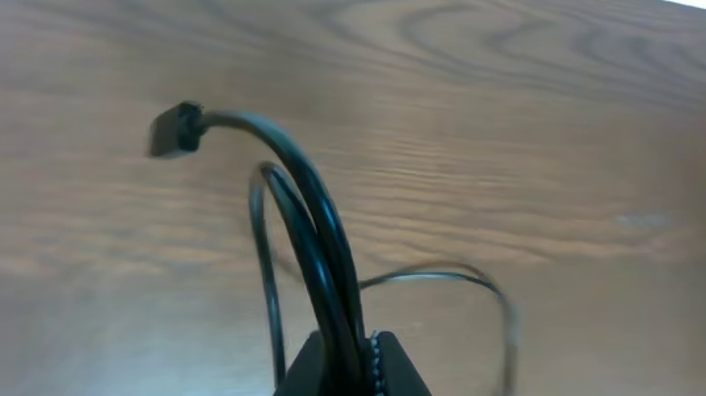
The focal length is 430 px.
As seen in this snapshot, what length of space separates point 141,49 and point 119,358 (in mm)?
253

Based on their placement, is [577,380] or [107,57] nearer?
[107,57]

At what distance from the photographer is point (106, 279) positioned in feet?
1.066

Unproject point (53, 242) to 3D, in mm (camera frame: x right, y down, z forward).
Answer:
(-225, 34, 320)

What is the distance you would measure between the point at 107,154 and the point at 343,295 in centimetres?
33.0

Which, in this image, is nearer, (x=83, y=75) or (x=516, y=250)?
(x=83, y=75)

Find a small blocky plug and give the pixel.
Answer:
(174, 128)

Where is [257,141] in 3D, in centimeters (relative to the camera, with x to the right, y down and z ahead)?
(-8.4, -5.0, 38.1)

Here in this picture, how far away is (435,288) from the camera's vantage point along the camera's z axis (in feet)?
1.321

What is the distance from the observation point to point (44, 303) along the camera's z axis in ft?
1.018

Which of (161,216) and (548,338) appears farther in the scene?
(548,338)

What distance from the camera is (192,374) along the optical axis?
0.330 m

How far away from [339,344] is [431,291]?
13.27 inches

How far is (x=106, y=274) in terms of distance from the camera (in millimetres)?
326

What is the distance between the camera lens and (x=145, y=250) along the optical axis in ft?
1.106

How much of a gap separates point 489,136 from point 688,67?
0.349m

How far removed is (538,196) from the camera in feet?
1.506

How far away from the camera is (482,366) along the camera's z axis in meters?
0.402
